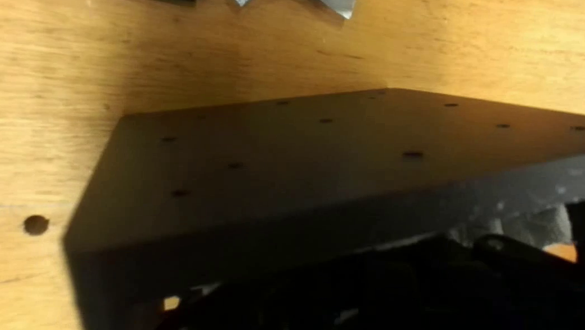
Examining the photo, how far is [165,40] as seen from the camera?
0.177 meters

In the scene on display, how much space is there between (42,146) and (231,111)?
7.9 cm

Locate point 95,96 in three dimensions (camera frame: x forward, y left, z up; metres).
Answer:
(0.175, 0.082, 0.029)

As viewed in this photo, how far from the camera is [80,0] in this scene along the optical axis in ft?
0.540

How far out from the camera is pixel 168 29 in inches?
6.95

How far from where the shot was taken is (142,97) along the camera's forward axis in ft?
0.591

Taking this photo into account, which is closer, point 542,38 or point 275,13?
point 275,13

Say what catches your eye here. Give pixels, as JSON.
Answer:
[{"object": "white towel", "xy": [542, 225]}]

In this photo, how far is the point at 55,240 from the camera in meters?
0.185

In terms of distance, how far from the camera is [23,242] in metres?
0.181

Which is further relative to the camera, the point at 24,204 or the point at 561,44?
the point at 561,44

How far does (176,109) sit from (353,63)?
0.293 ft

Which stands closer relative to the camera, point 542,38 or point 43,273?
point 43,273

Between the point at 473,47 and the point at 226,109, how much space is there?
14.3cm

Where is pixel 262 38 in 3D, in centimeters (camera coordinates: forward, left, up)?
(18.9, 1.4, 5.8)

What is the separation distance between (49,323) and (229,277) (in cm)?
17.7

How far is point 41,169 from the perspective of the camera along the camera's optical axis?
0.176 metres

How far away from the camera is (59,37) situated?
0.165 m
